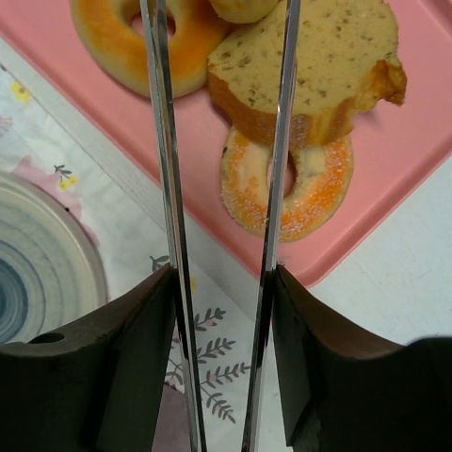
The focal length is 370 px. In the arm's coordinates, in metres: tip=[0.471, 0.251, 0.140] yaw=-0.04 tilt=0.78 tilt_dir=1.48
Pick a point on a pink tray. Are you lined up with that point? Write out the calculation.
Pink tray: pixel (451, 65)
Where the gripper would land, going straight down: (223, 236)
Offset right in the image ≈ 0.156 m
Offset up in the image ≈ 0.119 m
Image right, in the arm's axes = (cos(yaw), sin(yaw)) = (cos(-0.04), sin(-0.04)) = (0.999, -0.040)
Image up, in the arm's axes = (-sin(yaw), cos(yaw)) = (0.040, 0.999)
Move = offset right · image right + offset up · image up = 0.156 · (0.999, -0.040) + 0.119 · (0.040, 0.999) = (0.161, 0.113) m
Target = tip + move = (0.471, 0.251) + (0.161, 0.113) = (0.632, 0.364) m
Distance to move = √(0.161² + 0.113²) = 0.197 m
Lined up (within 0.02 m)? 0.197 ≥ 0.02, so no
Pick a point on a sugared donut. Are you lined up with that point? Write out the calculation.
Sugared donut: pixel (324, 169)
Where the gripper would land, going straight down: (223, 236)
Offset right in the image ≈ 0.061 m
Offset up in the image ≈ 0.045 m
Image right, in the arm's axes = (cos(yaw), sin(yaw)) = (cos(-0.04), sin(-0.04)) = (0.999, -0.040)
Image up, in the arm's axes = (-sin(yaw), cos(yaw)) = (0.040, 0.999)
Move = offset right · image right + offset up · image up = 0.061 · (0.999, -0.040) + 0.045 · (0.040, 0.999) = (0.063, 0.043) m
Target = tip + move = (0.471, 0.251) + (0.063, 0.043) = (0.534, 0.294) m
Distance to move = √(0.063² + 0.043²) = 0.076 m
Lined up (within 0.02 m)? 0.076 ≥ 0.02, so no
